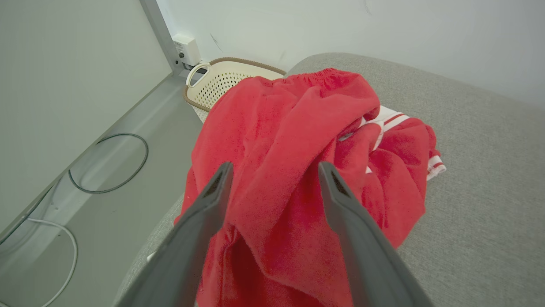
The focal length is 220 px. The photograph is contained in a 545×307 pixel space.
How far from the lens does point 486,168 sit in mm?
180

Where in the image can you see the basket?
[224,80]

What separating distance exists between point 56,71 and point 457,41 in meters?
0.813

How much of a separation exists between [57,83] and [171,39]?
348 mm

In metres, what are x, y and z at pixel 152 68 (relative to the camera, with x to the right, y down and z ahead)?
(-0.386, -0.271, 0.670)

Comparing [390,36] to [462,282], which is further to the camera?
[390,36]

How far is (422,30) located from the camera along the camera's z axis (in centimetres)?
36.8

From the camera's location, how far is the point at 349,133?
5.94 inches

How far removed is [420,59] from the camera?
0.404 metres

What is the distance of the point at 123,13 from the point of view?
0.535 meters

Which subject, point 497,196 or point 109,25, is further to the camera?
point 109,25

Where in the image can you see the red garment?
(291,170)

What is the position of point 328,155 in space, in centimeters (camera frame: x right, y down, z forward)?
(3.2, 0.1, 12.5)

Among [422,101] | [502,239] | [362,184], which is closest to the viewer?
[362,184]

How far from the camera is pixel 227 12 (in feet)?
1.774

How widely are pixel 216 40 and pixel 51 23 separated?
37.4cm

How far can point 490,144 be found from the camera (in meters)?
0.193

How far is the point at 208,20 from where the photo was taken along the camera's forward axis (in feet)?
1.921

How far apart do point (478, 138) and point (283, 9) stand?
439 millimetres
